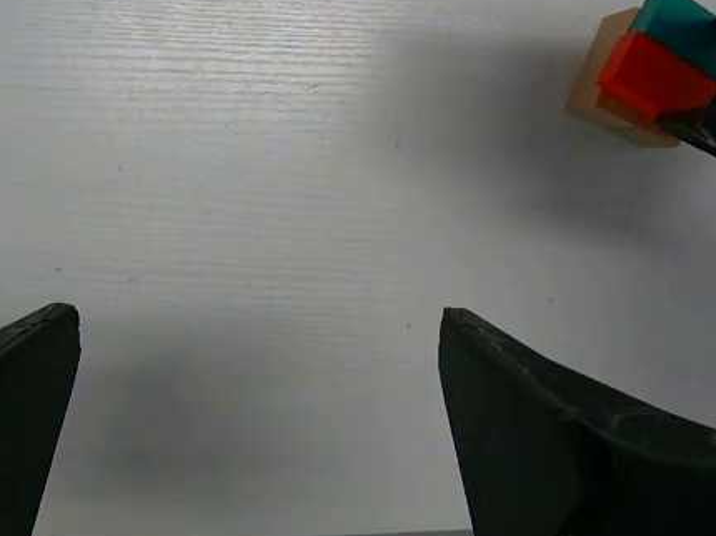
- teleop here, will the red block located at <645, 75> fit between the pads at 10 millimeters open?
A. Yes B. No
- B
- Need depth of the teal block located at <675, 20> from the camera.
A. 914 millimeters B. 1626 millimeters C. 513 millimeters D. 289 millimeters
- D
- real length of the red block located at <645, 75>?
A. 143 millimeters B. 80 millimeters C. 45 millimeters D. 256 millimeters
- C
- In this picture, how far from the camera is the red block located at <645, 75>?
A. 291 millimeters B. 78 millimeters C. 150 millimeters
- A
